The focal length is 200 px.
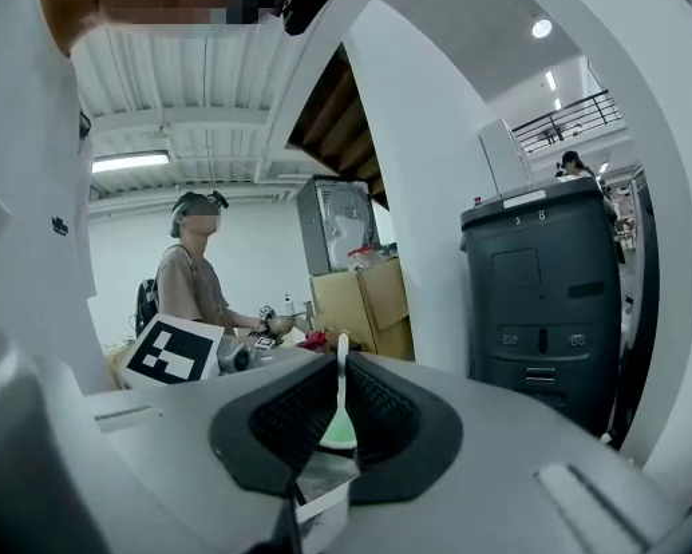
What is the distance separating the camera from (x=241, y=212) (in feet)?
9.064

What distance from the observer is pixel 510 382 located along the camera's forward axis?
56.8cm

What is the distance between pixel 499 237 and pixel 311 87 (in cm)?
162.3

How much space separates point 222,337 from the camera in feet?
0.513

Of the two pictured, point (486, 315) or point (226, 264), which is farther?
point (226, 264)

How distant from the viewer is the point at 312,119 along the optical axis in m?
1.616

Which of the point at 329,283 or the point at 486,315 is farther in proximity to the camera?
the point at 329,283

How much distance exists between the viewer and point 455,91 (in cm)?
124.9

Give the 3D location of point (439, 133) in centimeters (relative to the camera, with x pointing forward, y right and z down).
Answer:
(95.0, 55.7, -83.6)

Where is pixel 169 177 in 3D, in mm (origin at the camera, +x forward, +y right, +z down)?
(2016, -2419, -1296)

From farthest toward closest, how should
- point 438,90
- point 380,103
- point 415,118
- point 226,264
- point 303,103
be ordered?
point 226,264 > point 303,103 > point 438,90 > point 415,118 > point 380,103

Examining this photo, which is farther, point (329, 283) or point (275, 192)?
point (275, 192)

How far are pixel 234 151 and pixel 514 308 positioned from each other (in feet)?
9.235

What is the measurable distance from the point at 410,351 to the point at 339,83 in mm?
1939

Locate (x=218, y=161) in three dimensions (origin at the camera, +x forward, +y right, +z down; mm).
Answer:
(2039, -1609, -1421)

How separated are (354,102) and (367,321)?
176.7 centimetres

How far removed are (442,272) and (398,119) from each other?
747 millimetres

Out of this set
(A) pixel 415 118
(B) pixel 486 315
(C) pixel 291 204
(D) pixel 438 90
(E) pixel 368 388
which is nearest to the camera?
(E) pixel 368 388

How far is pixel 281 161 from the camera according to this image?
2.114 metres

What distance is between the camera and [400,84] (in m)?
0.827

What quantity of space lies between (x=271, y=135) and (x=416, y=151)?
1545 millimetres

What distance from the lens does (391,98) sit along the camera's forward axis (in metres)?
0.770

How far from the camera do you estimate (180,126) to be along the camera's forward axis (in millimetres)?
1211
